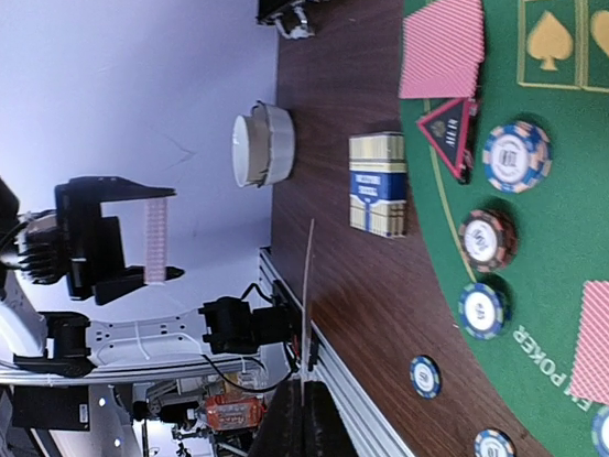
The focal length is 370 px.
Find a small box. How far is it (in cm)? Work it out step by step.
Location: (377, 154)
Endpoints: (377, 133), (379, 235)
Size in the image = √((379 − 377)² + (235 − 133)²) = 102 px
Physical size ≈ 8.9 cm
Distance = focal length × physical size ÷ size in the image = 370 × 8.9 ÷ 102 = 32.3 cm
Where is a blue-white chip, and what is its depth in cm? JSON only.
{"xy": [424, 369], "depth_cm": 29.0}
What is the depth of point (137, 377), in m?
0.729
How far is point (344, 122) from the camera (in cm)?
41.9
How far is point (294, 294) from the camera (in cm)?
60.6
